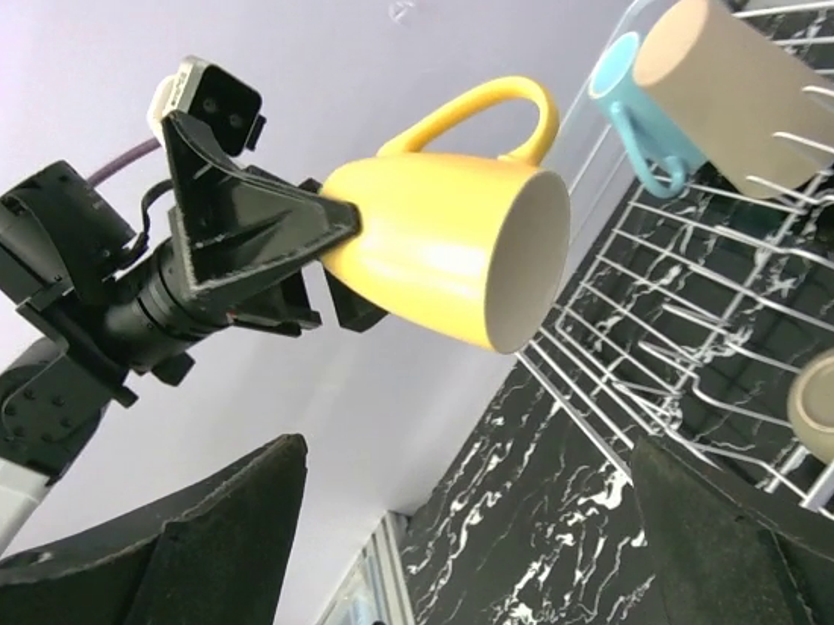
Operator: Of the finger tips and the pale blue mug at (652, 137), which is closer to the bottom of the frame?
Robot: The finger tips
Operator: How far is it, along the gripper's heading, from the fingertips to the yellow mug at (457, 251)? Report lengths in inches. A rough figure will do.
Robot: About 4 inches
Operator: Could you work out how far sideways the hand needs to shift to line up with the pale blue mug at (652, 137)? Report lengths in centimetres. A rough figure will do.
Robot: Right 15 centimetres
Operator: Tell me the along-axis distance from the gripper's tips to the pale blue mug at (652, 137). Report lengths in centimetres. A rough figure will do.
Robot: About 38 centimetres
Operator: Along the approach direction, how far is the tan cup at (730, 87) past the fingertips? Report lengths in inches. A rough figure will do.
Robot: About 11 inches
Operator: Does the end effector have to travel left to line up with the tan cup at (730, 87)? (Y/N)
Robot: N
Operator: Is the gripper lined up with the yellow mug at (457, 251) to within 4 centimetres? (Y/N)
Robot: Y
